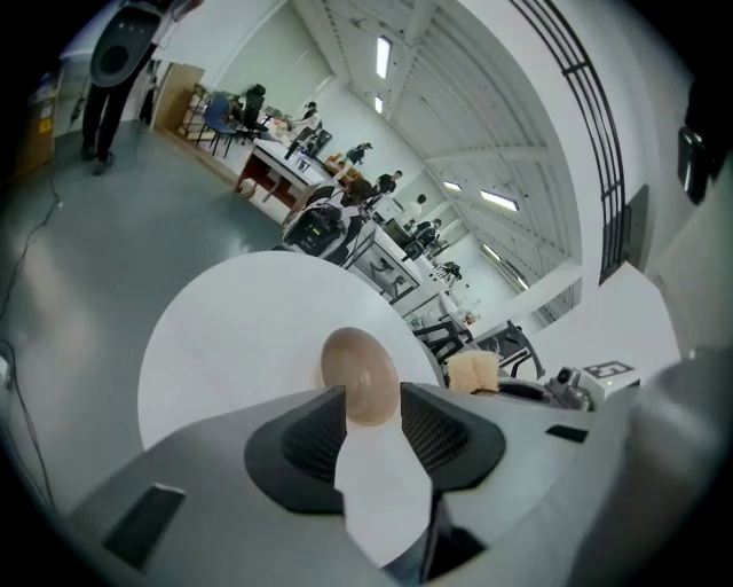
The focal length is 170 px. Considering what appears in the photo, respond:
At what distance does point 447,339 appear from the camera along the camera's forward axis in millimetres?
1008

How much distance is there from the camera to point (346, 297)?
13.50 inches

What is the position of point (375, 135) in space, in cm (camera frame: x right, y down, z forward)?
(19.2, -489.0, 411.8)

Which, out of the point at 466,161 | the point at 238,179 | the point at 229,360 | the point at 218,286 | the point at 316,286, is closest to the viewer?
the point at 229,360

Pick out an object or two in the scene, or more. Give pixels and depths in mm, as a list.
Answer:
- bowl (357,370): 221 mm

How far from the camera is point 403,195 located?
5.052 metres

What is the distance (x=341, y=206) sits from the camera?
1039 millimetres

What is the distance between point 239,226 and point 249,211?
24.5cm

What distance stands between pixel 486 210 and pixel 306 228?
4.820 metres

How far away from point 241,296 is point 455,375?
0.259 m

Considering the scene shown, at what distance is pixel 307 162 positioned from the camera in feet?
3.559

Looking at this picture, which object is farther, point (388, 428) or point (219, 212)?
point (219, 212)

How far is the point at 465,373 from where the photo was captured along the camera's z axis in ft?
0.486

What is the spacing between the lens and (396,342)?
1.248 ft

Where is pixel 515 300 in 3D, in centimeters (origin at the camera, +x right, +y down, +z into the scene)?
(203.6, 4.7, 198.0)

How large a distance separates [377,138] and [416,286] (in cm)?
527.6

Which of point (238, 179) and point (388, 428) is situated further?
point (238, 179)

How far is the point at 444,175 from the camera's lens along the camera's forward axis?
445.9 cm
